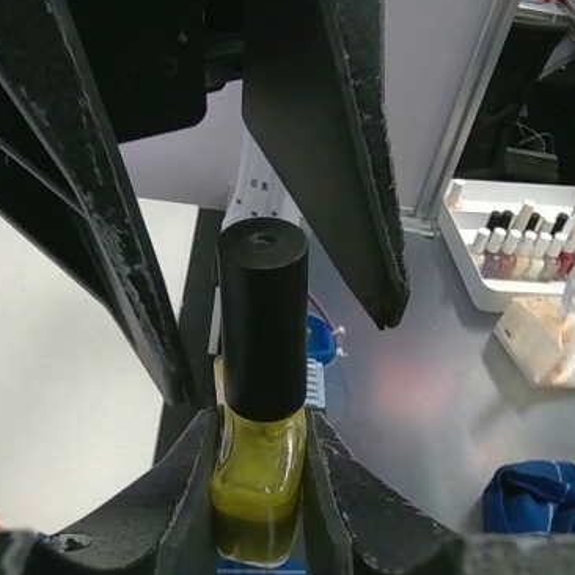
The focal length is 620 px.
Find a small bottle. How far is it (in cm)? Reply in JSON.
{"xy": [490, 264], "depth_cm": 81.9}
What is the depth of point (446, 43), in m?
0.758
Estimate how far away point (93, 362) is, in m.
0.648
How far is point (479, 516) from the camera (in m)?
0.579
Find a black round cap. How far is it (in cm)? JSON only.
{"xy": [260, 252], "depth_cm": 9.6}
